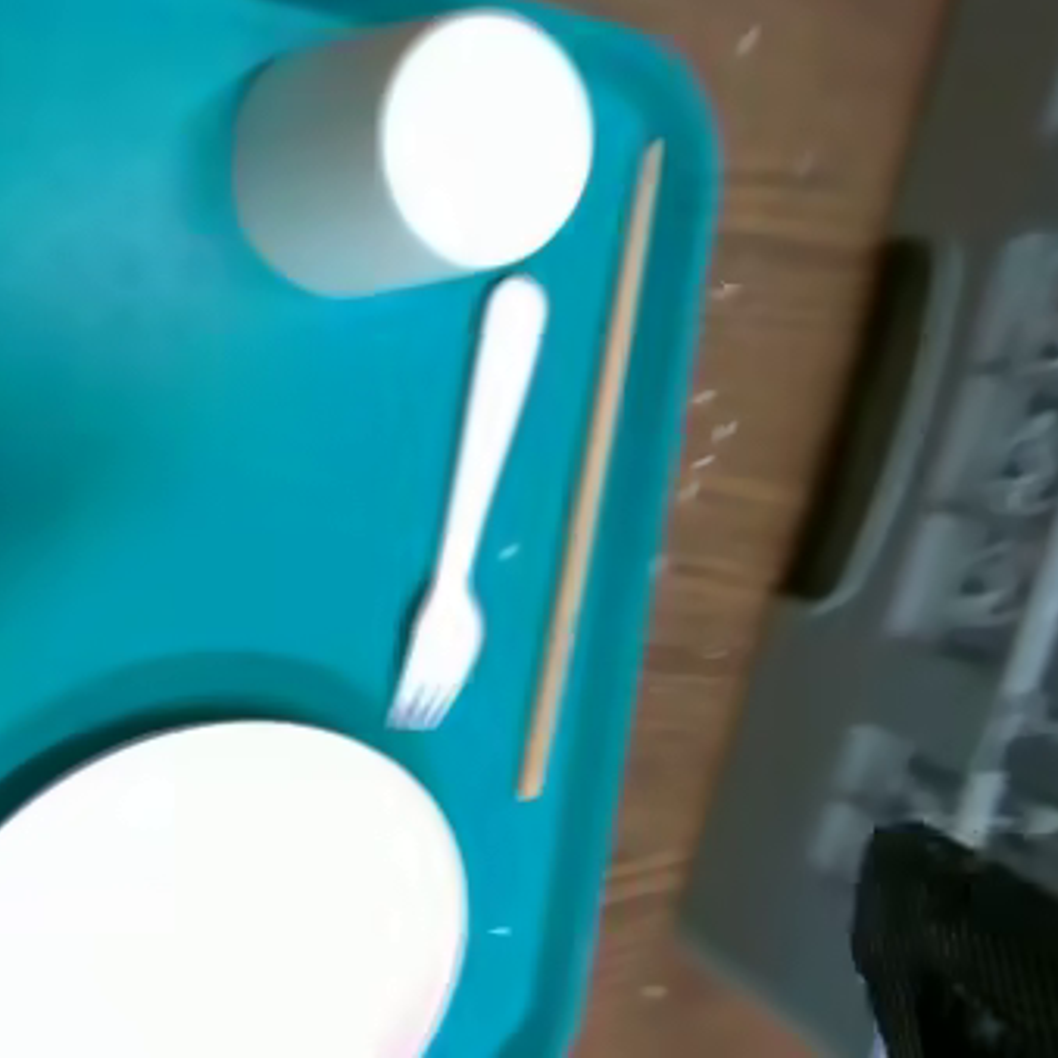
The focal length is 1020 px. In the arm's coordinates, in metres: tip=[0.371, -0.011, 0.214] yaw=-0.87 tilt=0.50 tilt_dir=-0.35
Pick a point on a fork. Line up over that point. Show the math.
Fork: pixel (447, 635)
Spot straight below the gripper: (47, 463)
Error right in the image ≈ 0.129 m
Error up in the image ≈ -0.069 m
Image right, in the arm's axes = (cos(yaw), sin(yaw)) = (cos(-0.87), sin(-0.87)) = (0.645, -0.764)
Image up, in the arm's axes = (-sin(yaw), cos(yaw)) = (0.764, 0.645)
Move = error right × image right + error up × image up = 0.129 × (0.645, -0.764) + (-0.069) × (0.764, 0.645) = (0.030, -0.143) m
Goal = tip + move = (0.371, -0.011) + (0.030, -0.143) = (0.401, -0.154) m
Distance to move = √(0.030² + (-0.143)²) = 0.146 m
Lined up to begin with (within 0.02 m)? 0.146 ≥ 0.02, so no
